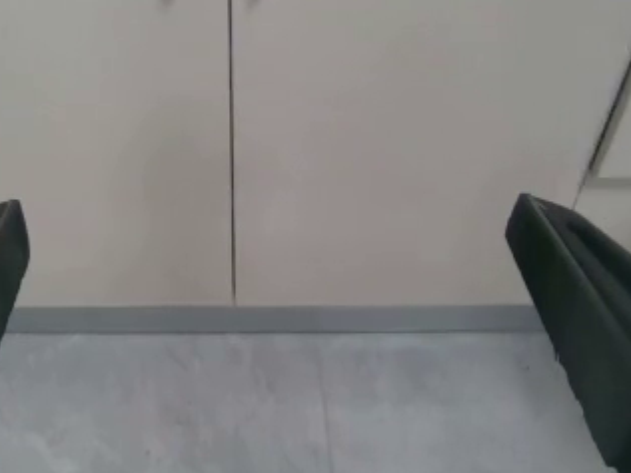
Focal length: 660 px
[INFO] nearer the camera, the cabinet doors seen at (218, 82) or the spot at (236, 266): The cabinet doors seen at (218, 82)
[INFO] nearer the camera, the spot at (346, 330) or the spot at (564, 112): The spot at (564, 112)
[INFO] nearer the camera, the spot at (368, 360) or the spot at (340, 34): The spot at (340, 34)
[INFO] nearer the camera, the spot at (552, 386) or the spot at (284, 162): The spot at (284, 162)
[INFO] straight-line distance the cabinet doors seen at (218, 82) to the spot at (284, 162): 12.6 cm
